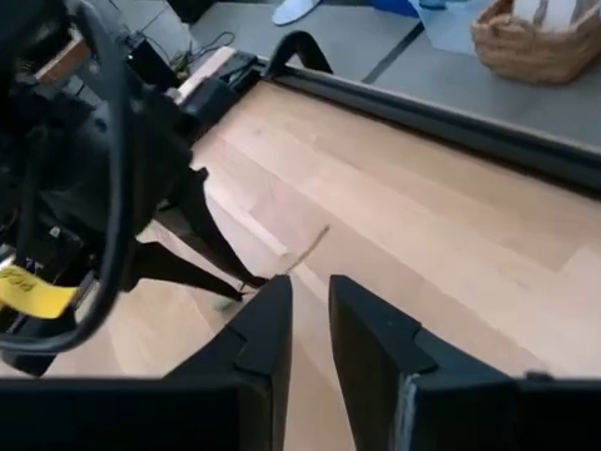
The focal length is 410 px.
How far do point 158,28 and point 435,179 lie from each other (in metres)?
3.758

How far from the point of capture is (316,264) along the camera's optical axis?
0.332m

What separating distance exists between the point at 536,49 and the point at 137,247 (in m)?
1.444

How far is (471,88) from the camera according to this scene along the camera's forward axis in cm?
153.2

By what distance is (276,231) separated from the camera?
0.378m

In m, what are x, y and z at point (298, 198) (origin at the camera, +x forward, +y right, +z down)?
(0.388, -0.002, -0.026)

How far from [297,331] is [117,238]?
0.222 m

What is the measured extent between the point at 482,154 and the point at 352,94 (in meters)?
0.155

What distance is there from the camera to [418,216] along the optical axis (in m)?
0.312

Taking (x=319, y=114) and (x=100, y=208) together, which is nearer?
(x=100, y=208)

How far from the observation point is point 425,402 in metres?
0.055

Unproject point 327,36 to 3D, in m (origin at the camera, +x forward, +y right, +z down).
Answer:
(2.304, 0.148, -1.062)

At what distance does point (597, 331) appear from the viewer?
0.720 ft

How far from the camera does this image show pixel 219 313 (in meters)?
0.353

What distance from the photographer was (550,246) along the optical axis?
0.834ft

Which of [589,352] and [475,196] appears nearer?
[589,352]

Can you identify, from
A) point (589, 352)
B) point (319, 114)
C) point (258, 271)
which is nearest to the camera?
point (589, 352)
